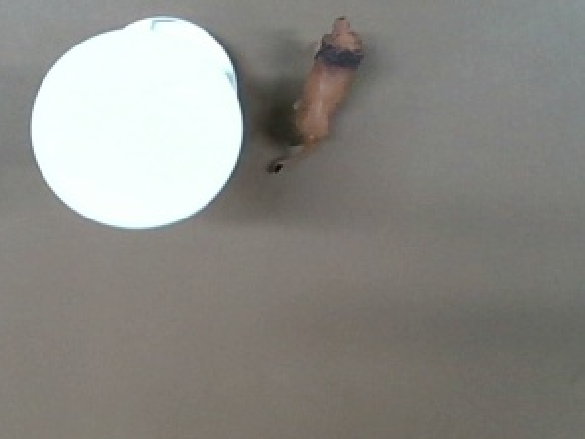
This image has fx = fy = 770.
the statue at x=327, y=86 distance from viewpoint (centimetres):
57.8
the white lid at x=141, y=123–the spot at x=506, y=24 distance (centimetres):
35.7
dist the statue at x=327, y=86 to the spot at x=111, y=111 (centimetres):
21.2
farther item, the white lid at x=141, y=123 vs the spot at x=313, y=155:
spot at x=313, y=155
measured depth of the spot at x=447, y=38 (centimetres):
63.8
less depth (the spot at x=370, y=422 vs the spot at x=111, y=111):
spot at x=111, y=111
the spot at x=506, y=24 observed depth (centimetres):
64.0
